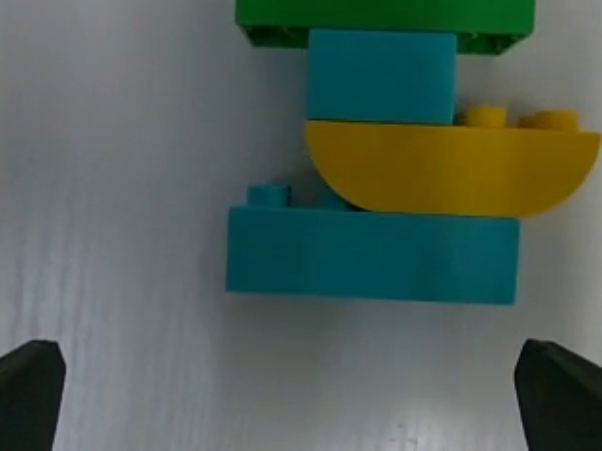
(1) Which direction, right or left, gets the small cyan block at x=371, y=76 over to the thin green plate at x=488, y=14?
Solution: Right.
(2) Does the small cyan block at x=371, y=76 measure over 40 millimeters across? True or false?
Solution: False.
